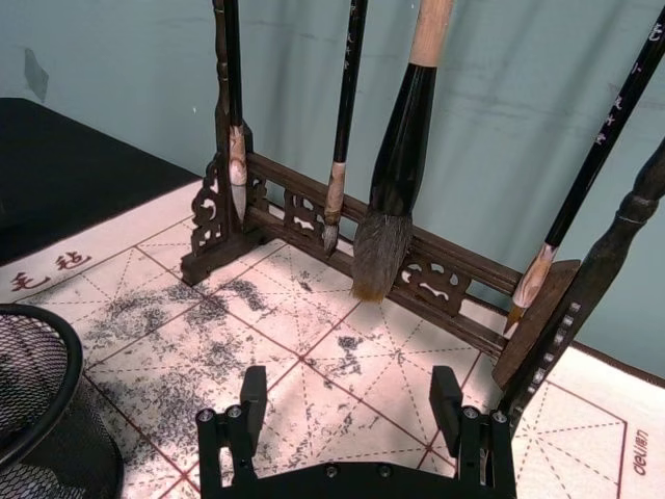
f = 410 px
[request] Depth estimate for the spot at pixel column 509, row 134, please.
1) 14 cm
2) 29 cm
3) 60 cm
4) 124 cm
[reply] 2
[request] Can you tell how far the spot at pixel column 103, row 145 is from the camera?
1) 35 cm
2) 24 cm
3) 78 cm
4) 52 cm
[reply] 4
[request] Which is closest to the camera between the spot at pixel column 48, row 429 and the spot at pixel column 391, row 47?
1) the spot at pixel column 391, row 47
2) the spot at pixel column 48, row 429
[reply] 2
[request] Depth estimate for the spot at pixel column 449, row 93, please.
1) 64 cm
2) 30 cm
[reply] 2
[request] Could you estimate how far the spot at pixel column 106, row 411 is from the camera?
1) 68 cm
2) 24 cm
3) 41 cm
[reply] 2
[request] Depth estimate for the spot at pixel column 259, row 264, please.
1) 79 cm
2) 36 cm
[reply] 2
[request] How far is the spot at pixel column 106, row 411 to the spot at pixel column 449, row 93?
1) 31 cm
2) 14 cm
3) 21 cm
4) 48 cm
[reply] 1
